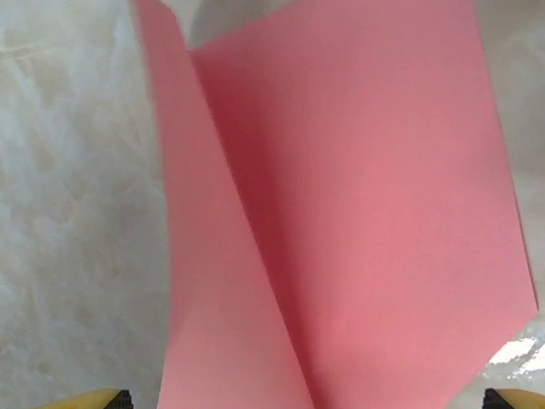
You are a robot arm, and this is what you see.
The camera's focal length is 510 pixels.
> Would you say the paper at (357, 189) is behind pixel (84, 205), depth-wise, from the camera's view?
no
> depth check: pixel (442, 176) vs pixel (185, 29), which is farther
pixel (185, 29)
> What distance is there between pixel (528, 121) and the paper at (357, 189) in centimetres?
5.3 cm
